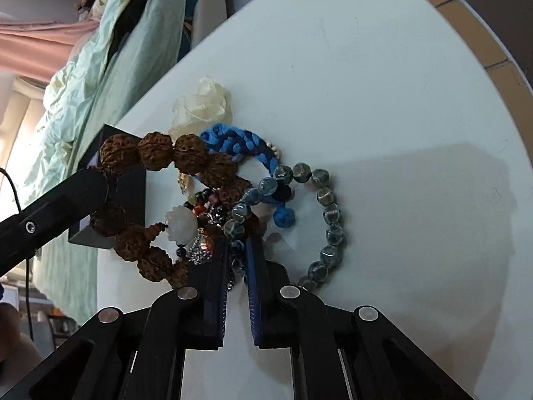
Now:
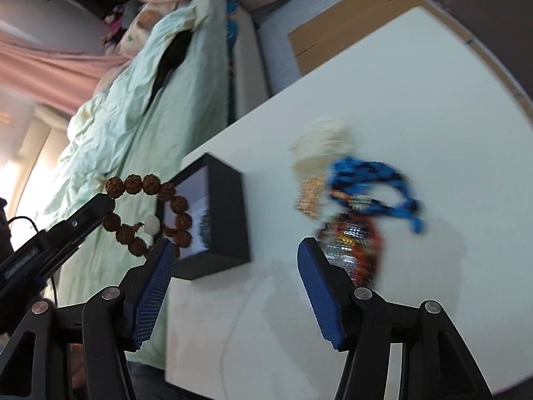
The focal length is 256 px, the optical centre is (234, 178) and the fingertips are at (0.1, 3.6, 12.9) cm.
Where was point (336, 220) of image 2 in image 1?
[197, 200]
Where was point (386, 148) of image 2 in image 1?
[269, 113]
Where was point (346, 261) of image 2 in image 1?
[202, 249]
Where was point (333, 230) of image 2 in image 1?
[193, 210]
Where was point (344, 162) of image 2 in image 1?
[212, 131]
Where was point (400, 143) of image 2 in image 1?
[283, 105]
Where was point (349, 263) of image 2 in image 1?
[202, 252]
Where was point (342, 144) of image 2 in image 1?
[213, 109]
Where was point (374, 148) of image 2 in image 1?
[256, 113]
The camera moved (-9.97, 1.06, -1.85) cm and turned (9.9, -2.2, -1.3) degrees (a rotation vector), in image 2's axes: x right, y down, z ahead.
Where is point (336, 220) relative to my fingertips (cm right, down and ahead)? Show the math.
Same point in image 1: (197, 200)
Lens distortion: small
Corrected for the turn = (197, 200) rotated by (-9.9, 2.2, 1.3) degrees = (205, 245)
Parallax in x = 205 − 336 = -131 px
Pixels from centre = 205 − 234 = -29 px
Depth = (focal length × move right − pixels from centre × move ahead) / parallax = (256 × (-9.97) − (-29) × (-1.85)) / (-131) = (-2552.32 − 53.65) / (-131) = -2605.97 / (-131) = 19.9 cm
Right of the camera ≈ 8.4 cm
Down from the camera ≈ 3.5 cm
Offset = (right, down, depth) − fingertips = (8.4, 3.5, 19.9) − (0.1, 3.6, 12.9) = (8.3, -0.1, 7.0) cm
Is that point where the fingertips would close? no
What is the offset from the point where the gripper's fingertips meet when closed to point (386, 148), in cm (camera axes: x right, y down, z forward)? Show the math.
Same point in image 1: (269, 113)
Lens distortion: too large to triangulate
Depth ≈ 18.5 cm
Right of the camera ≈ 12.6 cm
Down from the camera ≈ -2.5 cm
Offset = (right, down, depth) − fingertips = (12.6, -2.5, 18.5) − (0.1, 3.6, 12.9) = (12.5, -6.1, 5.6) cm
Is that point where the fingertips would close? no
